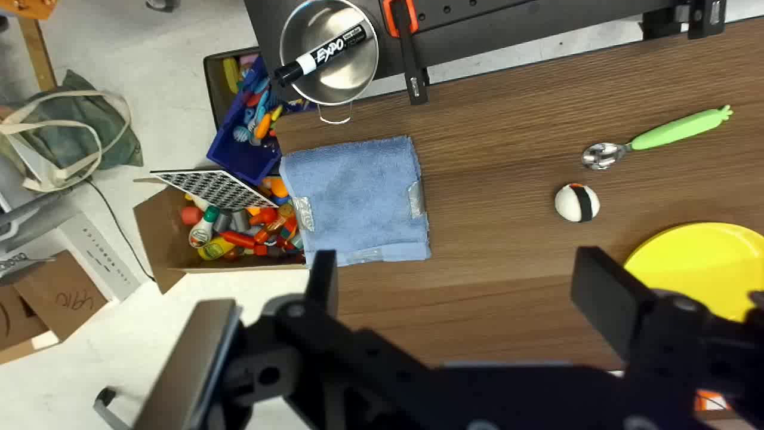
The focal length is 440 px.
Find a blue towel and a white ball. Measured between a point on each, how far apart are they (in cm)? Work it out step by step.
Blue towel: at (358, 202), depth ≈ 57.1 cm
White ball: at (573, 203), depth ≈ 52.3 cm
Offset in the image plane ≈ 26.0 cm
Depth offset = 57.1 − 52.3 = 4.8 cm
Total distance = √(offset in the image plane² + depth offset²) = √(26.0² + 4.8²) = 26.4 cm
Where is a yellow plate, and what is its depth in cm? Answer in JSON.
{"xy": [710, 257], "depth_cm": 53.8}
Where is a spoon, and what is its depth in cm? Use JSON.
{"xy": [657, 136], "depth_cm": 48.9}
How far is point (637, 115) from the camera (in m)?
0.492
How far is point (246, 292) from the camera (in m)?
1.718
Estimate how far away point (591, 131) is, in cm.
50.6
